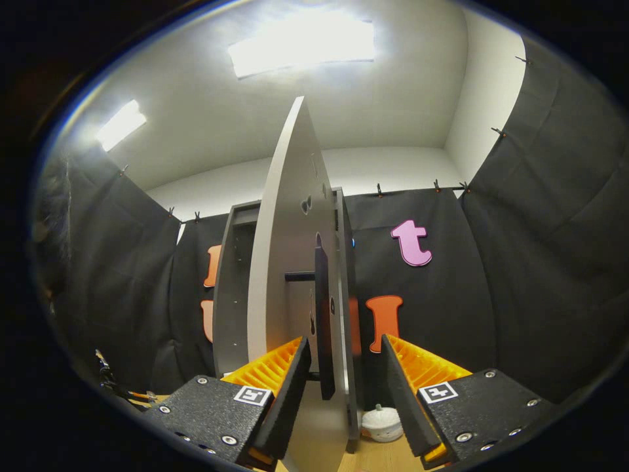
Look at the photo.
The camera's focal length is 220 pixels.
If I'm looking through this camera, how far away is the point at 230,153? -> approximately 2.31m
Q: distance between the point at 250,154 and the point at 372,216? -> approximately 1.92m
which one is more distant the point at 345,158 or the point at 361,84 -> the point at 345,158
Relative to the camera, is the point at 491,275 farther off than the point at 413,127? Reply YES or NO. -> NO
